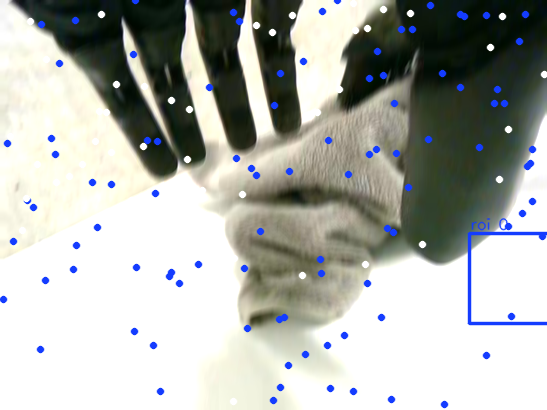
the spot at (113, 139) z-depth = 594 millimeters
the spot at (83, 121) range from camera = 564 millimeters
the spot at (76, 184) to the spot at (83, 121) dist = 109 millimeters
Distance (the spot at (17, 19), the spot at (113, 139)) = 209 millimeters
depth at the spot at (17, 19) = 494 millimeters
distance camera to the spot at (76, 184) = 579 millimeters
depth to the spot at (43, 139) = 540 millimeters
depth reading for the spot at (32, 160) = 539 millimeters
